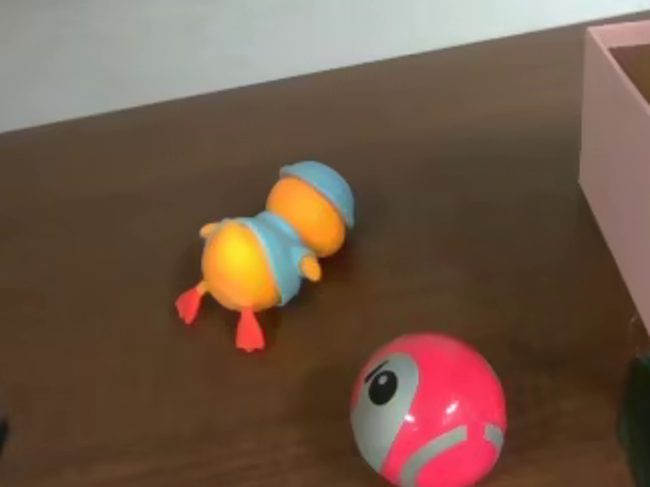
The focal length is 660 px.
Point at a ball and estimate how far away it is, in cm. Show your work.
Pixel: (427, 407)
Edges: (353, 415), (504, 415)
Span in the image = 504 - 353 = 151 px
True span ≈ 5.4 cm
Distance from the camera = focal length · true span / span in the image = 660 · 5.4 / 151 = 23.6 cm
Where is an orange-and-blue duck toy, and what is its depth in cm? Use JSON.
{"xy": [262, 250], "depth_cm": 33.6}
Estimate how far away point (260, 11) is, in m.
0.60
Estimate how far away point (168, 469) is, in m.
0.28
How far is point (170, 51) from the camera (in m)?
0.61
